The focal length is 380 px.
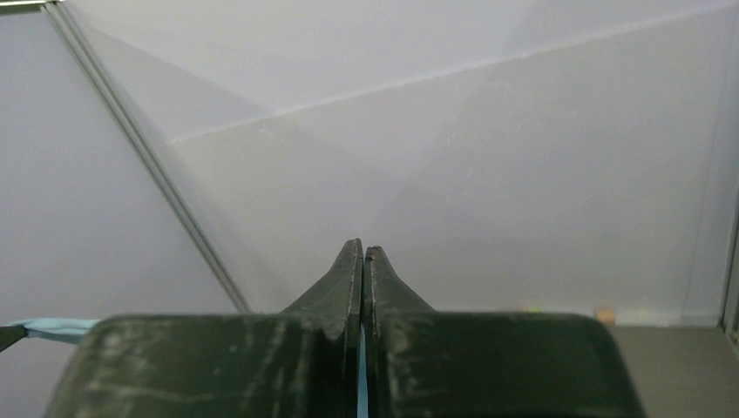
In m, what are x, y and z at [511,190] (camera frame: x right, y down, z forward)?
(0.269, -0.038, 0.721)

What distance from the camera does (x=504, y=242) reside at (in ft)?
2.583

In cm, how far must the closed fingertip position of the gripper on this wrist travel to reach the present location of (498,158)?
60.5

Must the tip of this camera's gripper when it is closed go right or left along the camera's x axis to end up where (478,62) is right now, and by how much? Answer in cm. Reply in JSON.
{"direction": "right", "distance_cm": 18.0}

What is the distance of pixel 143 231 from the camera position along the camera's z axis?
3.069ft

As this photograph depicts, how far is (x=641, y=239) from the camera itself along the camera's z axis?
0.691 m

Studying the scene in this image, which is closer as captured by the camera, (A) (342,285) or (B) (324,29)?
(A) (342,285)

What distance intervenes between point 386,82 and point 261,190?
42.1cm

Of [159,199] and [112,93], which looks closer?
[112,93]

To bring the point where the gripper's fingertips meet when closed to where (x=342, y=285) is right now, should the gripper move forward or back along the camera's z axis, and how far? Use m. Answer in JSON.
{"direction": "back", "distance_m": 0.052}

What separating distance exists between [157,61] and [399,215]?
61.8 centimetres

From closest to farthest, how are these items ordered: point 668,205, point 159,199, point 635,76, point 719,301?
point 635,76, point 668,205, point 719,301, point 159,199

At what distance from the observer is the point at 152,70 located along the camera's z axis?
81.7 centimetres

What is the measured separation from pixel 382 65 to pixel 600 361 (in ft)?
2.277

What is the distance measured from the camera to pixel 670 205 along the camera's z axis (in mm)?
644

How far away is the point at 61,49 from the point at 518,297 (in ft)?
3.767

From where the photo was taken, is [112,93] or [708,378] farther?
[112,93]

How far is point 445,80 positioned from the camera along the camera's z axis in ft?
2.138

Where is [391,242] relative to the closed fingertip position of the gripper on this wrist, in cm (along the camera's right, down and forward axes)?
(5.0, 5.9, 73.3)

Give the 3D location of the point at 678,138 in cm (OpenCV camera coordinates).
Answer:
(48.4, -11.3, 58.8)

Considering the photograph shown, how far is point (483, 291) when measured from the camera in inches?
34.41

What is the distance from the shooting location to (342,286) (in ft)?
0.318

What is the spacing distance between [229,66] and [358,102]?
0.912 feet

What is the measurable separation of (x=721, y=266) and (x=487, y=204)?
423 millimetres

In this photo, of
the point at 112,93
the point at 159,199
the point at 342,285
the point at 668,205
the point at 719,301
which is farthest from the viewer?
the point at 159,199

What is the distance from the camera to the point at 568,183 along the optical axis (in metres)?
0.679

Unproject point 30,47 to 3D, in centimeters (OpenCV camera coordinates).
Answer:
(-69.4, -33.2, 76.2)
